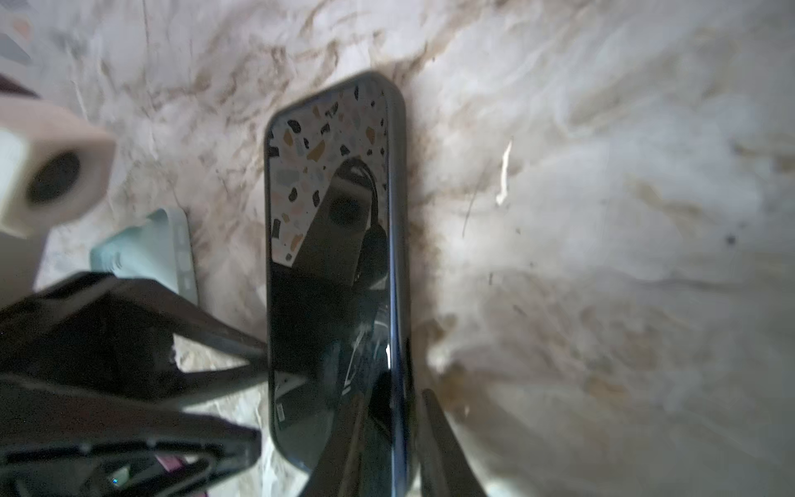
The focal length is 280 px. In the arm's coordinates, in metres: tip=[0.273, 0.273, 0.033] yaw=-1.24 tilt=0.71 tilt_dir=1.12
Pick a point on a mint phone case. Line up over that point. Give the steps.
Mint phone case: pixel (150, 254)
Going straight down, the gripper lands at: (390, 404)
Offset right in the picture ≈ -0.217 m
Offset up in the picture ≈ 0.047 m
Picture right, in the arm's axes = (cos(yaw), sin(yaw)) = (cos(-1.24), sin(-1.24)) = (0.325, -0.946)
Picture up, in the arm's axes = (-sin(yaw), cos(yaw)) = (0.946, 0.325)
Move = offset right × picture right + offset up × picture up = -0.217 × (0.325, -0.946) + 0.047 × (0.946, 0.325) = (-0.026, 0.221) m
Target = tip + move = (0.273, 0.273) + (-0.026, 0.221) = (0.247, 0.494) m
Distance to move = √((-0.026)² + 0.221²) = 0.223 m
Lined up to begin with (within 0.02 m)? 0.223 ≥ 0.02, so no
